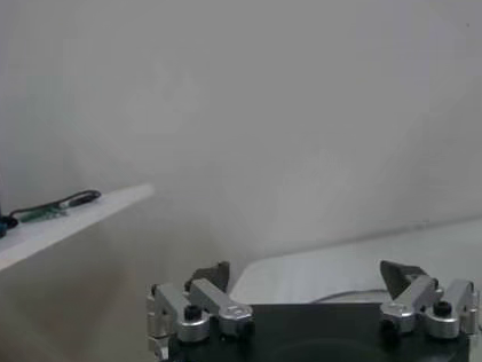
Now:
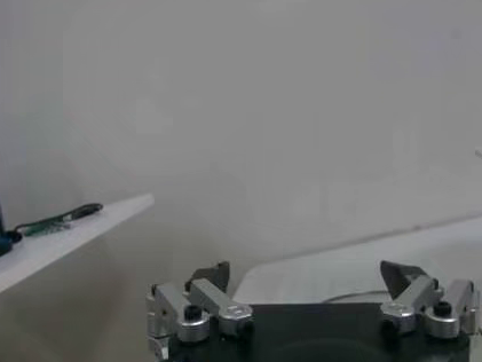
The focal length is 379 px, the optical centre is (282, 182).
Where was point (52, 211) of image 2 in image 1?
[49, 197]
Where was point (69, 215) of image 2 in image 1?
[66, 202]
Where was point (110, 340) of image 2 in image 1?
[107, 331]
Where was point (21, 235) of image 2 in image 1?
[17, 221]
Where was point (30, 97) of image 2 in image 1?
[31, 83]
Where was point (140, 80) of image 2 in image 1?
[142, 68]
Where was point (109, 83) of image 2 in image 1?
[111, 70]
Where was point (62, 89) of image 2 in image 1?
[64, 76]
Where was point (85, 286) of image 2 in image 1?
[83, 276]
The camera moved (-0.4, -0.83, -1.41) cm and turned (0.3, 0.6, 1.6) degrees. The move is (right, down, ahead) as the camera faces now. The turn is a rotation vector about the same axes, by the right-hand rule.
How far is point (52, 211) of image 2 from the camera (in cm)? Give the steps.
In image 1: (49, 197)
Lens distortion: small
Corrected for the turn = (49, 197) rotated by (-0.3, -0.6, -1.6) degrees = (44, 206)
Parallax in x = 44 - 52 = -8 px, too small to triangulate
Depth by eye ~ 85.0 cm
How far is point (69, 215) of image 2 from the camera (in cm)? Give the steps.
In image 1: (66, 202)
Lens distortion: small
Corrected for the turn = (66, 202) rotated by (-0.3, -0.6, -1.6) degrees = (61, 210)
Parallax in x = 61 - 69 = -8 px, too small to triangulate
Depth by eye ~ 61.5 cm
